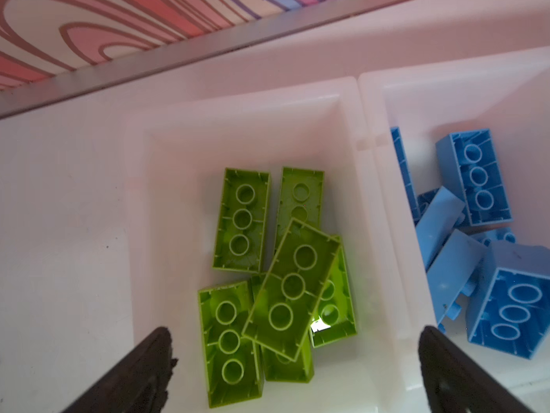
how far is the hand from the blue brick near (529, 282) at the finger tips
A: 10.2 inches
B: 21.3 inches
C: 4.8 inches
Answer: C: 4.8 inches
After a 2 inches push forward along its pointing axis, is the end effector still shy of the green brick near (242, 222)?
A: No
B: Yes
Answer: B: Yes
